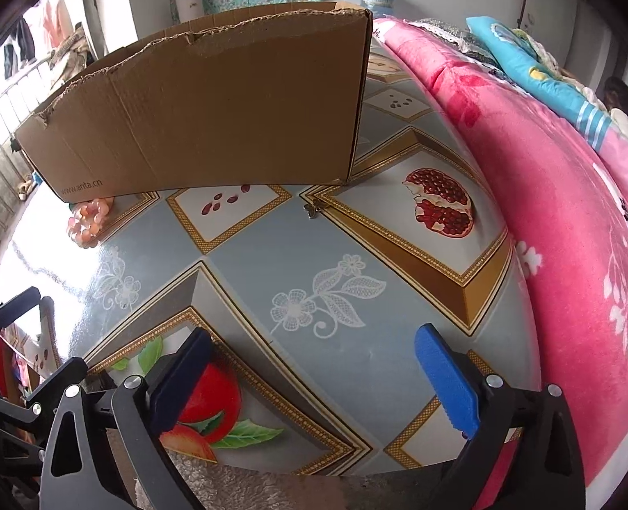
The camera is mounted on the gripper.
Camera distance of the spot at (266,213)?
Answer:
15.4 centimeters
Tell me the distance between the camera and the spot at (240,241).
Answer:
14.4 centimeters
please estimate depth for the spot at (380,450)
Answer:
8.6 centimeters
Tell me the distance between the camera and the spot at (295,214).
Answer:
15.4 centimeters
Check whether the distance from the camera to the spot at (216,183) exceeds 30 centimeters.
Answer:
nope
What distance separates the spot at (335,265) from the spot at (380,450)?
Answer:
9.9 centimeters
